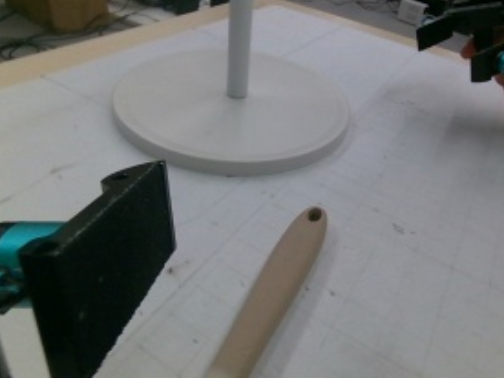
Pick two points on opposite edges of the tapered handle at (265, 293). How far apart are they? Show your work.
Real size ≈ 2.1 cm
Edges: (252, 286), (289, 306)
Size in pixels = √((289 - 252)² + (306 - 286)²) = 42 px
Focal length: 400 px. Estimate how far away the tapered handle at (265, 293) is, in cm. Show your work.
Distance = focal length · real size / size in pixels = 400 · 2.1 / 42 = 20.0 cm
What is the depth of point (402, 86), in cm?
46.4
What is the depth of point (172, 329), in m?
0.188
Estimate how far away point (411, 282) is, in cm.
23.4
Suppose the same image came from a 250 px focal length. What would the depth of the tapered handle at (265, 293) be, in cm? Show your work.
Distance = focal length · real size / size in pixels = 250 · 2.1 / 42 = 12.5 cm
